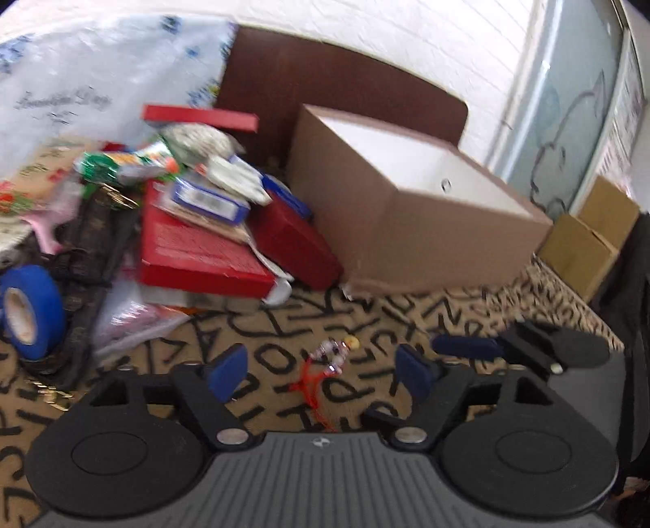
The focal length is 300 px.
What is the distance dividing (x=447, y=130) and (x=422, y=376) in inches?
23.14

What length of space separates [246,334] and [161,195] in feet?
0.453

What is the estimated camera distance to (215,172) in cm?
21.7

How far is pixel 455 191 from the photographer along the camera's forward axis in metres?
0.497

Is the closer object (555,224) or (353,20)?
(353,20)

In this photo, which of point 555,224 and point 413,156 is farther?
point 555,224

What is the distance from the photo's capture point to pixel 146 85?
0.975 ft

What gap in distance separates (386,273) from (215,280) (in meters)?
0.152

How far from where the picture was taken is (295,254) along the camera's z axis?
0.245m

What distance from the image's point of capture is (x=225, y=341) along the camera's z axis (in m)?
0.205

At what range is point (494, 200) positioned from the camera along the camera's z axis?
41.9cm

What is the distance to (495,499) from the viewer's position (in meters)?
0.034

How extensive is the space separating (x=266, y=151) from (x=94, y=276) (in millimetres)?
350

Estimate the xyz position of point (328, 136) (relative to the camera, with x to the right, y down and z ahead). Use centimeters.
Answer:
(0.9, -14.9, 30.1)

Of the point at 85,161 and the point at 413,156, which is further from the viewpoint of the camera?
the point at 413,156

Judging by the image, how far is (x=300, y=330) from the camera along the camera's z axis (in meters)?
0.237

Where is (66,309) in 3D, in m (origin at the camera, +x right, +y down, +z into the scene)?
(-0.155, 0.021, 0.135)

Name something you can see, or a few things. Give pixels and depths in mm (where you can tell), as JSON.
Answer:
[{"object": "brown cardboard box", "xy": [410, 211], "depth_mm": 225}, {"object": "flat red box", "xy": [195, 256], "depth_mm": 193}, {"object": "red cord", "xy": [331, 360]}, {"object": "dark headboard", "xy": [325, 77], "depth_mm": 392}, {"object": "blue tape roll", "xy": [29, 311]}, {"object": "dark red case", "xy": [297, 242], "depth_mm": 238}]
